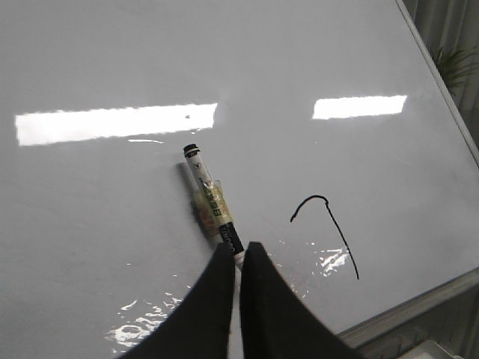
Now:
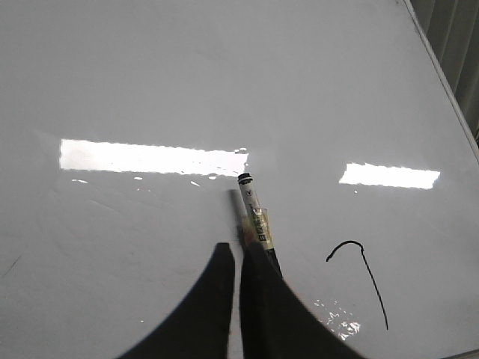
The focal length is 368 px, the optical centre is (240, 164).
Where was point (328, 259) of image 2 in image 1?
[292, 219]
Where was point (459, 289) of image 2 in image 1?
[426, 224]
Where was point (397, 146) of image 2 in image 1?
[357, 85]
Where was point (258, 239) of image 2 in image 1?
[213, 215]
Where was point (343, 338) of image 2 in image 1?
[314, 296]
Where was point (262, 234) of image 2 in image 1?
[217, 209]
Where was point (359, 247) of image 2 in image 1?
[323, 200]
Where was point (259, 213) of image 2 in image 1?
[211, 186]
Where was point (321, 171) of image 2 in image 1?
[277, 127]
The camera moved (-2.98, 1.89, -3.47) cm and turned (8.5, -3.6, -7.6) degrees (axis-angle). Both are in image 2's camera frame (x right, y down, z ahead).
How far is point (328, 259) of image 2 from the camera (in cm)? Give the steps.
In image 1: (292, 219)
Lens distortion: small
With the camera's turn undone = (292, 219) rotated by (-8.5, 3.6, 7.6) degrees = (306, 286)
Disparity in y = 286 - 259 = 27 px
Pixels from centre = 286 - 164 = 122 px
Depth = (focal length * move down - pixels from centre * move ahead) / disparity = (368 * 1.89 - 122 * (-3.47)) / 27 = (695.52 - (-423.34)) / 27 = 1118.86 / 27 = 41.4 cm
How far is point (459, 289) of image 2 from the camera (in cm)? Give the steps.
In image 1: (426, 224)
Lens distortion: small
With the camera's turn undone = (426, 224) rotated by (-8.5, 3.6, 7.6) degrees = (450, 313)
Disparity in y = 313 - 289 = 24 px
Pixels from centre = 313 - 164 = 149 px
Depth = (focal length * move down - pixels from centre * move ahead) / disparity = (368 * 1.89 - 149 * (-3.47)) / 24 = (695.52 - (-517.03)) / 24 = 1212.55 / 24 = 50.5 cm
